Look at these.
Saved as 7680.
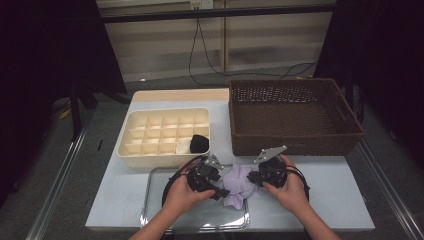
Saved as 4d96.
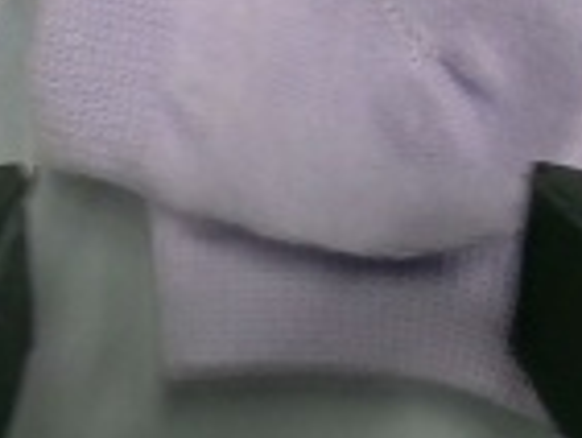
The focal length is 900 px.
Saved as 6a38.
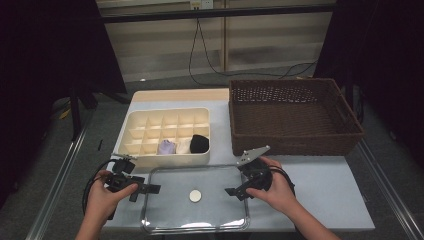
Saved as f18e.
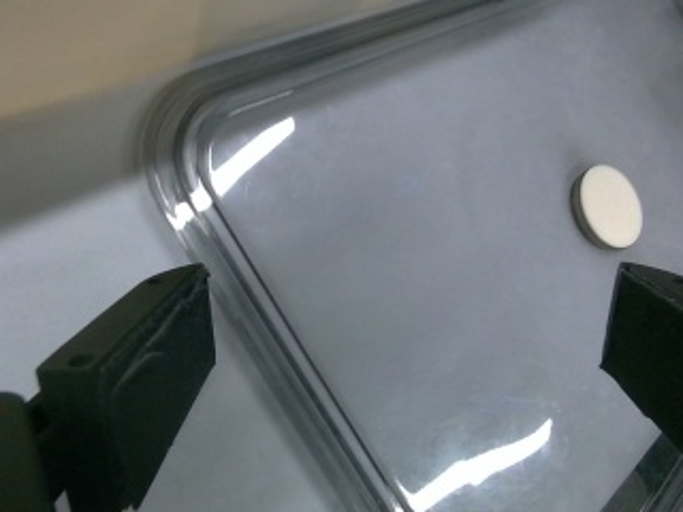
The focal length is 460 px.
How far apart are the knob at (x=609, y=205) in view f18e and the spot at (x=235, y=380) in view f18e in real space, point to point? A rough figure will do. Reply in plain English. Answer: The distance from the knob at (x=609, y=205) in view f18e to the spot at (x=235, y=380) in view f18e is 161 millimetres.
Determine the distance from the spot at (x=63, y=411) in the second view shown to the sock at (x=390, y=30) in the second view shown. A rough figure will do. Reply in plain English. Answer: Taking depth into account, the spot at (x=63, y=411) in the second view shown and the sock at (x=390, y=30) in the second view shown are 59 millimetres apart.
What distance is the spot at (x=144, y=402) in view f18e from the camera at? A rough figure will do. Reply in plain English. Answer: In camera coordinates, the spot at (x=144, y=402) in view f18e has a depth of 69 millimetres.
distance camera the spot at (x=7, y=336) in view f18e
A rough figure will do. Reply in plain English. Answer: The distance between the lens and the spot at (x=7, y=336) in view f18e is 105 millimetres.
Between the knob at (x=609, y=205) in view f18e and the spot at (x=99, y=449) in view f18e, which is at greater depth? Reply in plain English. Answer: Between the knob at (x=609, y=205) in view f18e and the spot at (x=99, y=449) in view f18e, the one lying at greater depth is the knob at (x=609, y=205) in view f18e.
